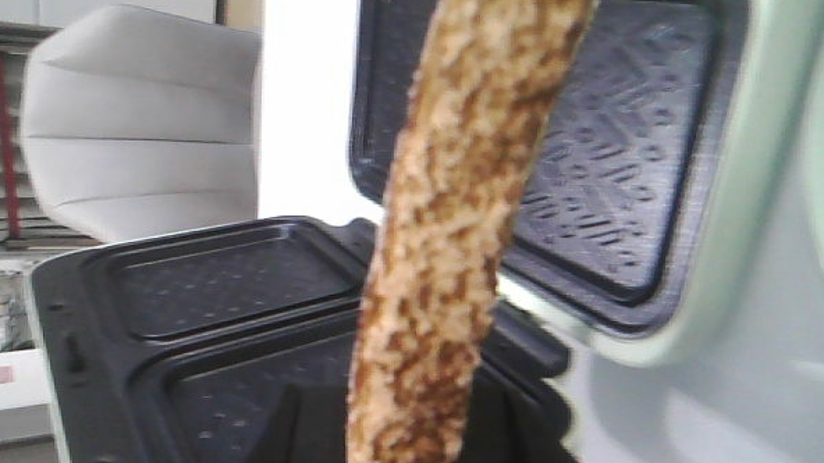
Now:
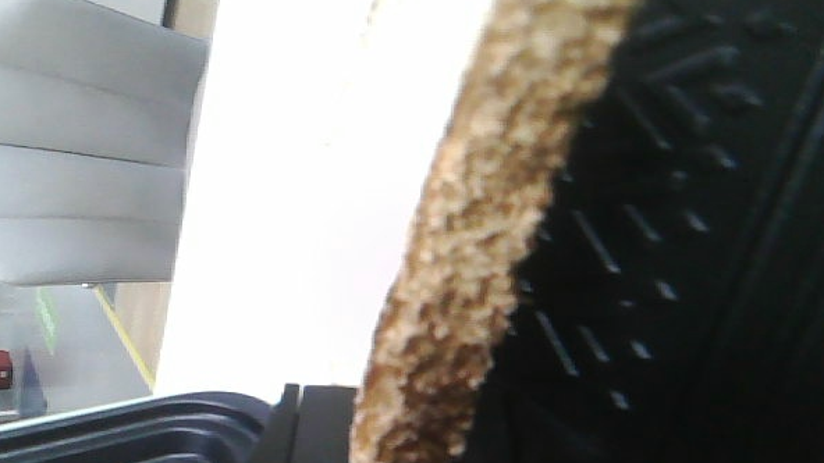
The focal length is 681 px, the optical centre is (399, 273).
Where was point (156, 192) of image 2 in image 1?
[230, 166]
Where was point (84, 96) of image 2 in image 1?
[165, 92]
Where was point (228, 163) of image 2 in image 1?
[286, 120]
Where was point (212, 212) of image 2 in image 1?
[278, 155]
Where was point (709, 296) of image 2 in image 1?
hidden
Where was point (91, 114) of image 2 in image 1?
[172, 106]
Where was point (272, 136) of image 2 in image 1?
[311, 97]
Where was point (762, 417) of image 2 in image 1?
hidden
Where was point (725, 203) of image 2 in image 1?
hidden
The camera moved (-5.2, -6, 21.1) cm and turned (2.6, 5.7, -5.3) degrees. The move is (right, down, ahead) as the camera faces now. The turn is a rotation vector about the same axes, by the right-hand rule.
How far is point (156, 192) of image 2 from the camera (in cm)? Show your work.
Same point in image 1: (230, 166)
Lens distortion: small
Without the rotation = (230, 166) rotated by (-2.6, -5.7, 5.3) degrees = (167, 176)
Disparity in y = 176 - 192 = -16 px
Pixels from centre = 176 - 273 = -97 px
Depth = (focal length · move down - pixels from centre · move ahead) / disparity = (681 · (-6) - (-97) · 21.1) / (-16) = (-4086 - (-2046.7)) / (-16) = -2039.3 / (-16) = 127.5 cm
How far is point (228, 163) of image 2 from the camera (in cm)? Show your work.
Same point in image 1: (286, 120)
Lens distortion: small
Without the rotation = (286, 120) rotated by (-2.6, -5.7, 5.3) degrees = (230, 136)
Disparity in y = 136 - 163 = -27 px
Pixels from centre = 136 - 273 = -137 px
Depth = (focal length · move down - pixels from centre · move ahead) / disparity = (681 · (-6) - (-137) · 21.1) / (-27) = (-4086 - (-2890.7)) / (-27) = -1195.3 / (-27) = 44.3 cm
